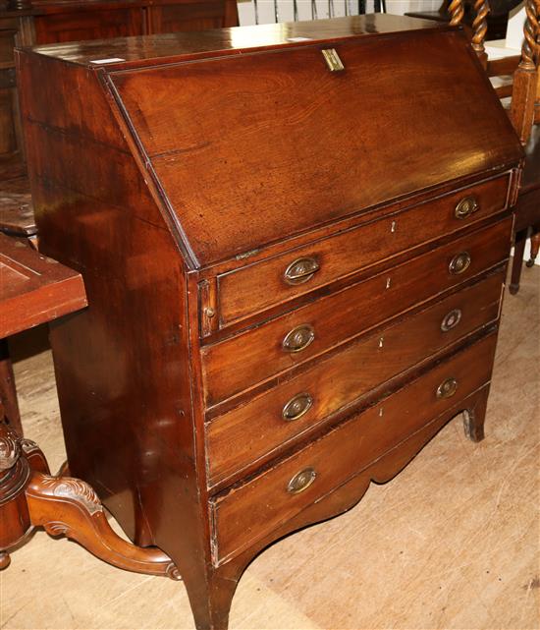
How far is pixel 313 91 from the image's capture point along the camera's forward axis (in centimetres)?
178

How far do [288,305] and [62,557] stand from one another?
1.10 m

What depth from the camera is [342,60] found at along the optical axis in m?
1.88

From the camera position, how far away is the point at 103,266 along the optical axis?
5.59ft

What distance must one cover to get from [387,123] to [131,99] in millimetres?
692

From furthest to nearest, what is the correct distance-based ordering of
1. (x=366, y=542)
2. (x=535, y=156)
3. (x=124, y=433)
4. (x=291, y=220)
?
1. (x=535, y=156)
2. (x=366, y=542)
3. (x=124, y=433)
4. (x=291, y=220)

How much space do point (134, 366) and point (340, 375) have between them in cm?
53

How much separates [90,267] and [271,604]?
1.02 m

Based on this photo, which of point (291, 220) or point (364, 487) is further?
point (364, 487)

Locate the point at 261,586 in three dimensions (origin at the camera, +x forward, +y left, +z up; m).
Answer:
(2.13, 0.02, -0.74)

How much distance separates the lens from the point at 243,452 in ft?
5.79

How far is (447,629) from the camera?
1.99 meters

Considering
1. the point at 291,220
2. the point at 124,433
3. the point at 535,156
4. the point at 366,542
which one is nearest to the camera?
the point at 291,220

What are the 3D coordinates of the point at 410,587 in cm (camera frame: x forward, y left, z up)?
(212, -38, -74)

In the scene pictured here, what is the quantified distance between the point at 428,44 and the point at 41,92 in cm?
105

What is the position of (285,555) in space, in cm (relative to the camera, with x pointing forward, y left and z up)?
(223, -4, -69)

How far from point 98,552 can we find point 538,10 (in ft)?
6.84

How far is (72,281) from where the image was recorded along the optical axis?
4.73 feet

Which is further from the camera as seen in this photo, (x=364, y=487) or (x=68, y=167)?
(x=364, y=487)

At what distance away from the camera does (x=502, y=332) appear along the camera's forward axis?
3459 millimetres

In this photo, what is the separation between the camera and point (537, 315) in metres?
3.61

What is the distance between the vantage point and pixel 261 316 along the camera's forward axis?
164 centimetres
